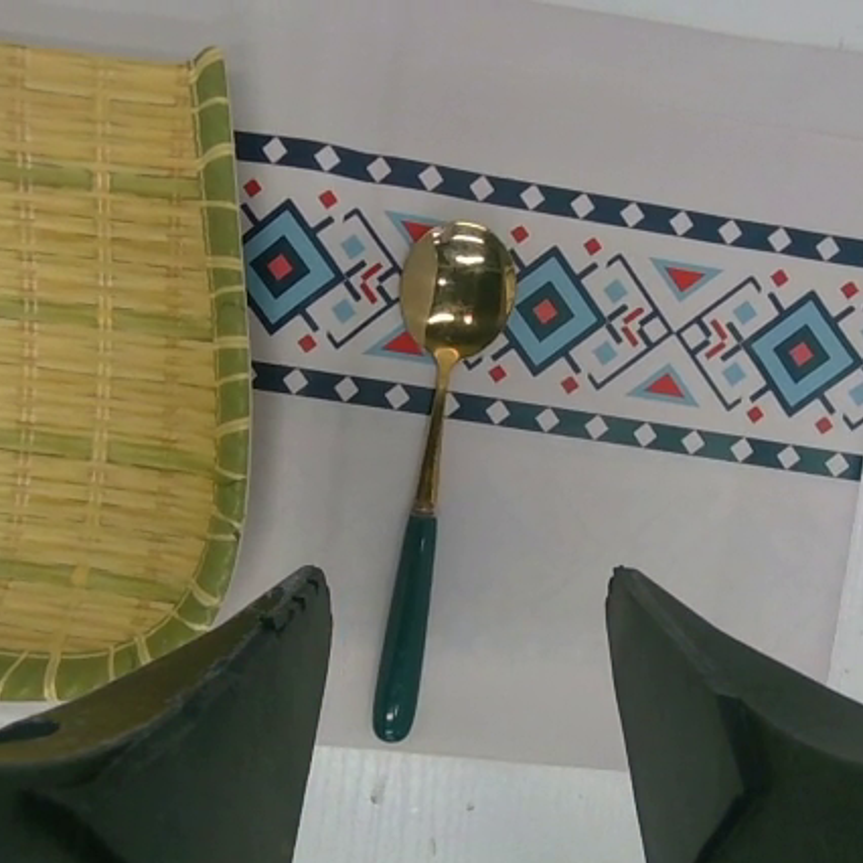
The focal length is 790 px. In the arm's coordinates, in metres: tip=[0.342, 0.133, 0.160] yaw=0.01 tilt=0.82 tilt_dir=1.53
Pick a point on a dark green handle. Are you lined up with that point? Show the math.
Dark green handle: at (408, 612)
Spot straight below the gripper: (452, 514)
Error right in the picture ~ -0.016 m
Error up in the picture ~ -0.035 m
Picture right, in the arm's axes = (cos(yaw), sin(yaw)) = (cos(0.01), sin(0.01)) = (1.000, 0.010)
Picture up, in the arm's axes = (-sin(yaw), cos(yaw)) = (-0.010, 1.000)
Move = error right * picture right + error up * picture up = -0.016 * (1.000, 0.010) + (-0.035) * (-0.010, 1.000) = (-0.016, -0.035) m
New position = tip + move = (0.342, 0.133) + (-0.016, -0.035) = (0.326, 0.098) m
Distance to move = sqrt((-0.016)**2 + (-0.035)**2) = 0.038 m
Lined up (within 0.02 m)? 0.038 >= 0.02, so no
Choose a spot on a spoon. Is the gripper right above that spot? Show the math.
Spoon: at (458, 274)
Spot straight below the gripper: (452, 514)
Error right in the picture ~ 0.001 m
Error up in the picture ~ 0.082 m
Picture right, in the arm's axes = (cos(yaw), sin(yaw)) = (cos(0.01), sin(0.01)) = (1.000, 0.010)
Picture up, in the arm's axes = (-sin(yaw), cos(yaw)) = (-0.010, 1.000)
Move = error right * picture right + error up * picture up = 0.001 * (1.000, 0.010) + 0.082 * (-0.010, 1.000) = (0.000, 0.082) m
New position = tip + move = (0.342, 0.133) + (0.000, 0.082) = (0.342, 0.215) m
Distance to move = sqrt(0.000**2 + 0.082**2) = 0.082 m
Lined up (within 0.02 m)? 0.082 >= 0.02, so no
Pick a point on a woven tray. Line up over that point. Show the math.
Woven tray: at (39, 333)
Spot straight below the gripper: (452, 514)
Error right in the picture ~ -0.141 m
Error up in the picture ~ 0.063 m
Picture right, in the arm's axes = (cos(yaw), sin(yaw)) = (cos(0.01), sin(0.01)) = (1.000, 0.010)
Picture up, in the arm's axes = (-sin(yaw), cos(yaw)) = (-0.010, 1.000)
Move = error right * picture right + error up * picture up = -0.141 * (1.000, 0.010) + 0.063 * (-0.010, 1.000) = (-0.142, 0.062) m
New position = tip + move = (0.342, 0.133) + (-0.142, 0.062) = (0.200, 0.195) m
Distance to move = sqrt((-0.142)**2 + 0.062**2) = 0.155 m
Lined up before moving (within 0.02 m)? 0.155 >= 0.02, so no
